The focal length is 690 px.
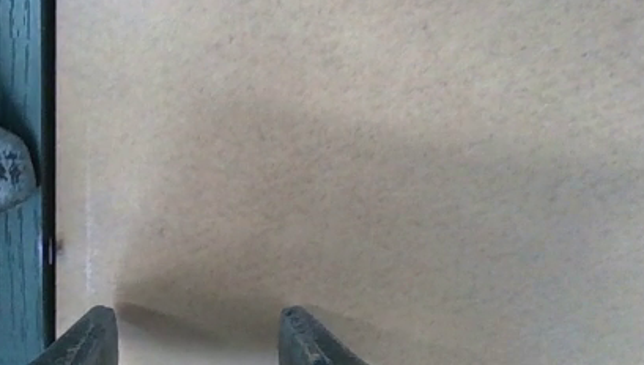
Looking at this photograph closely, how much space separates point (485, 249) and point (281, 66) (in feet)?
0.191

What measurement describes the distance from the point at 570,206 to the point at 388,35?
0.170 feet

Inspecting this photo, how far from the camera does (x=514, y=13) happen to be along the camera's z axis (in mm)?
141

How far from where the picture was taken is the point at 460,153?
147mm

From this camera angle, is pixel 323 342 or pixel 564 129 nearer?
pixel 323 342

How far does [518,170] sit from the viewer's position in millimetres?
148

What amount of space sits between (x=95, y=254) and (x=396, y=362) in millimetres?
74

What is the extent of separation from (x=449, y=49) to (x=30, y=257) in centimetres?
10.1

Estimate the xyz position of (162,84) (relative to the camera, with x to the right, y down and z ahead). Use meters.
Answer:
(-0.034, -0.021, 0.143)

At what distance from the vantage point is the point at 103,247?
0.498 ft

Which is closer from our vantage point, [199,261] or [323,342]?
[323,342]

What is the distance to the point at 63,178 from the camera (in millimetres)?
148

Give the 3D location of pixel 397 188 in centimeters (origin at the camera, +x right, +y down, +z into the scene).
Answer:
(1.5, 0.1, 14.9)

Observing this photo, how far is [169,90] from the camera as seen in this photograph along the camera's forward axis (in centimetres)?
14.3

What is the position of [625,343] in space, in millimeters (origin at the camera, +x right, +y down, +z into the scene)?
(65, 36, 159)

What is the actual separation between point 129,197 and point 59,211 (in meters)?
0.017

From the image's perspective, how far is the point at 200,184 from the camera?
0.486 feet

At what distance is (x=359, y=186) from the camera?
149 mm

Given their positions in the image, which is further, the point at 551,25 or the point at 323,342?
the point at 551,25

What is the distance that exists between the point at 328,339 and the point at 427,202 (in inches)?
1.64

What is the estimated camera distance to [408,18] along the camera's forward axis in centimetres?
14.0
